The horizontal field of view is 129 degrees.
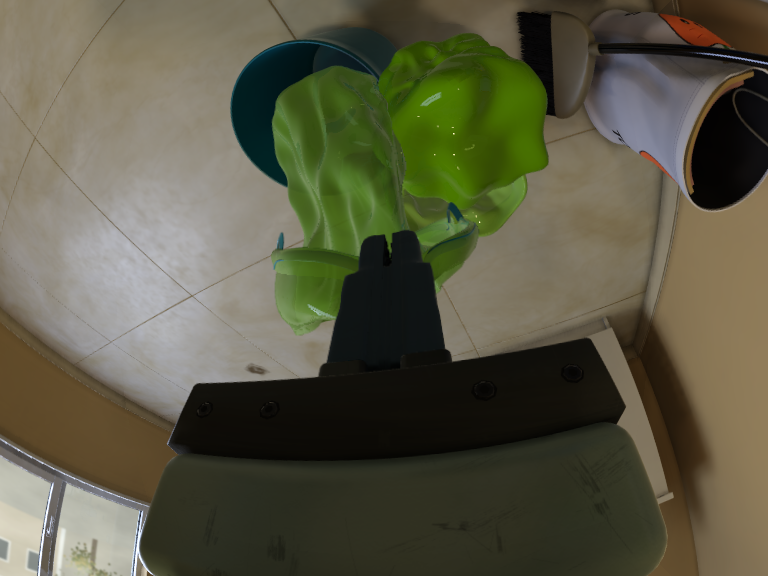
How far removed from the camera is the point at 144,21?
17.31 inches

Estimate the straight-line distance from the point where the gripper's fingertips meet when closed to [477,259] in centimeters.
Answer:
88.9

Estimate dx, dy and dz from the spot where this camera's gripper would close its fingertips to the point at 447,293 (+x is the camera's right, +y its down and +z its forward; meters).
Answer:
(0.204, 0.031, 0.956)

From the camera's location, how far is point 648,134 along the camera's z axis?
40.1 centimetres

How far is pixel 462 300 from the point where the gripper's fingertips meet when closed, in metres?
1.018

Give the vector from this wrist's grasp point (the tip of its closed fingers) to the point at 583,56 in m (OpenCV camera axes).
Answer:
(0.344, -0.392, 0.273)

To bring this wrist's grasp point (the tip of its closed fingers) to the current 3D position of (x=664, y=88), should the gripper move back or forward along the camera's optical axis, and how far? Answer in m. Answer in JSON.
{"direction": "forward", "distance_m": 0.162}

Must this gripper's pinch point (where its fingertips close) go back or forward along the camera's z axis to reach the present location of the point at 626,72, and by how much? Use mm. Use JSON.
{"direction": "forward", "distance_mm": 247}

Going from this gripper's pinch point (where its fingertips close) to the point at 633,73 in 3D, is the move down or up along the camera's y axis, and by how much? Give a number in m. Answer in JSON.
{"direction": "up", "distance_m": 0.349}

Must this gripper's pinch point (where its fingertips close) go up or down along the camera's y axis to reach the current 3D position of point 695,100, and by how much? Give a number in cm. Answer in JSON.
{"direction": "up", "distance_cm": 22.7}

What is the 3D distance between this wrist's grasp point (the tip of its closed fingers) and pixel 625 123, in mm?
622

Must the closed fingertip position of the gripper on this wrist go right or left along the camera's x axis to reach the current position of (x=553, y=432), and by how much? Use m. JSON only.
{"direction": "right", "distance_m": 0.025}

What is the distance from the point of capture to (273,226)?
88.9 cm

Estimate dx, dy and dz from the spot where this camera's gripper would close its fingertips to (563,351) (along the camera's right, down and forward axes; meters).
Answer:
(0.032, 0.025, -0.091)

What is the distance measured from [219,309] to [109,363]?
1154 millimetres

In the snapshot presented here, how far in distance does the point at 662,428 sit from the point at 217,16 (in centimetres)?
213.0

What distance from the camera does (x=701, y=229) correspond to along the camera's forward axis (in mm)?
633

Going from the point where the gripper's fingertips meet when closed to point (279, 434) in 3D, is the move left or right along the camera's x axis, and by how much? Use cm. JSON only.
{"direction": "left", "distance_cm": 2.5}

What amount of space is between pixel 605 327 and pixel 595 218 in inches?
23.32

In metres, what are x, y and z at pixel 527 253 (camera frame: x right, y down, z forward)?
(0.440, -0.106, 0.978)
